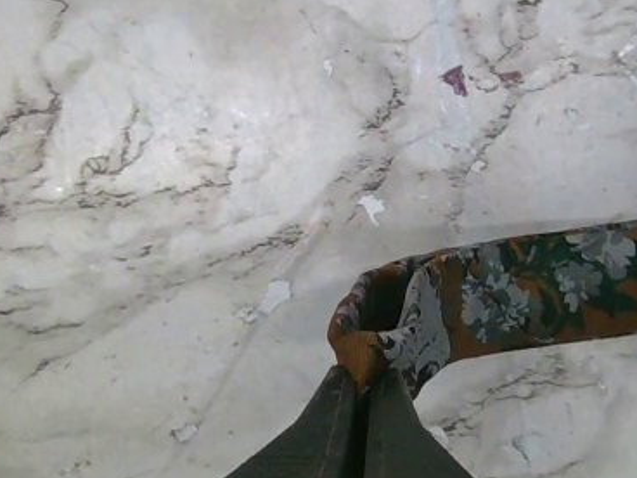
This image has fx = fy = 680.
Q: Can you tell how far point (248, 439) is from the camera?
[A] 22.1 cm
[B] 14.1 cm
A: A
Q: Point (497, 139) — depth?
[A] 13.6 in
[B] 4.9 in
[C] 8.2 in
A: C
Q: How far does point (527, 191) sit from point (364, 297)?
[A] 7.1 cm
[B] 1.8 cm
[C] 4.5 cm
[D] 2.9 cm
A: A
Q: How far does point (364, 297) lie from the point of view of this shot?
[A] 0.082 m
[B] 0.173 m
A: B
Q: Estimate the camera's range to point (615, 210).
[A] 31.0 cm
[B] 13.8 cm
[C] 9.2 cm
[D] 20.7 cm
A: D
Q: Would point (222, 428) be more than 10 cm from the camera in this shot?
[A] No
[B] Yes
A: B
